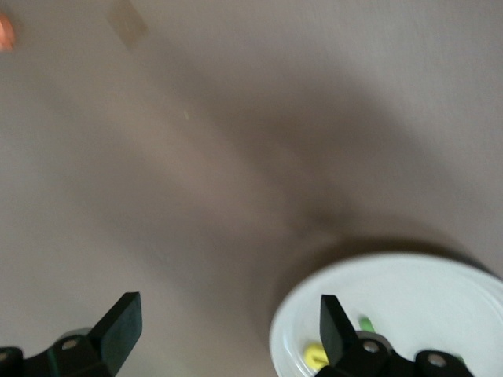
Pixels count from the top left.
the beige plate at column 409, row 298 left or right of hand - Right
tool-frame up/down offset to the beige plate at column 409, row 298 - Down: 3.0 cm
